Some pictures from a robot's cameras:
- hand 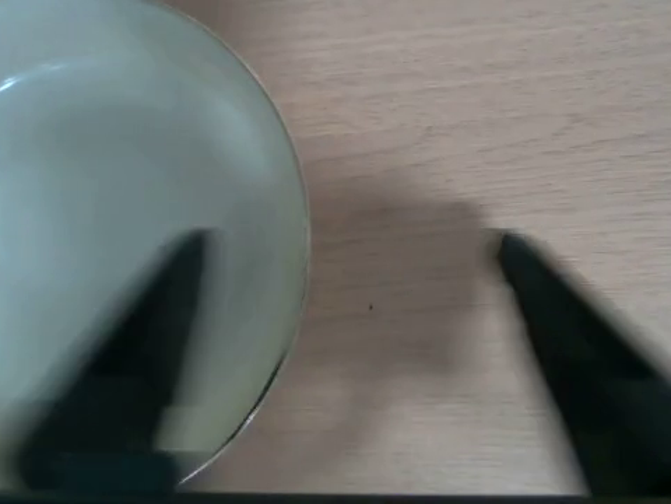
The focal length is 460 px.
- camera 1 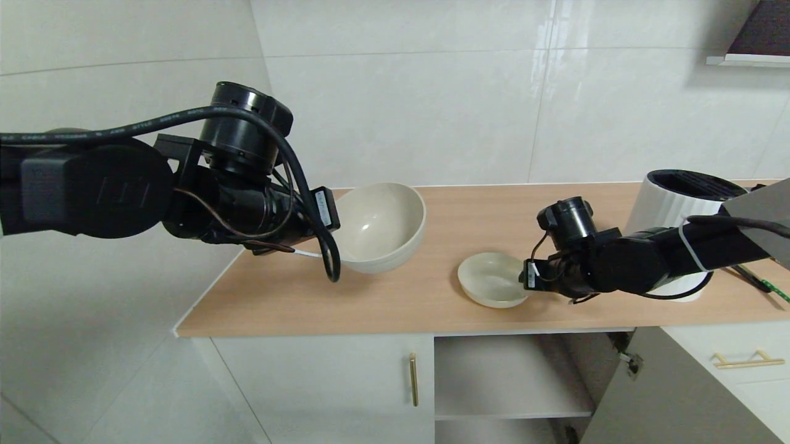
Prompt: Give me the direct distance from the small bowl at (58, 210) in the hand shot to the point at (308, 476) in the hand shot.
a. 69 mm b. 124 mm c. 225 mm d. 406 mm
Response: b

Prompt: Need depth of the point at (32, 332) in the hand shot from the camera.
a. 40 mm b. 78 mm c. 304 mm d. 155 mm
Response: d

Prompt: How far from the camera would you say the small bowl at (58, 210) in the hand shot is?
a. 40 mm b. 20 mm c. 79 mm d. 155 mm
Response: d

